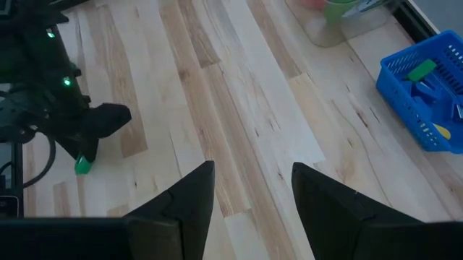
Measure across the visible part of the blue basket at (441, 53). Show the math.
True size ≈ 14.3 cm
Opposite edges: (419, 42), (419, 142)
Size in pixels = 142 − 42 = 100 px
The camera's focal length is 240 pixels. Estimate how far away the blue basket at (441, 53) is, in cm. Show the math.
Depth = focal length × true size ÷ size in pixels = 240 × 14.3 ÷ 100 = 34.3 cm
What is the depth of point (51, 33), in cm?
27.8
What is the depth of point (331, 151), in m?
0.358
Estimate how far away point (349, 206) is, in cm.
6.5
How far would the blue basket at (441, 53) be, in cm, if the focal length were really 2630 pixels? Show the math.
Depth = focal length × true size ÷ size in pixels = 2630 × 14.3 ÷ 100 = 376.1 cm
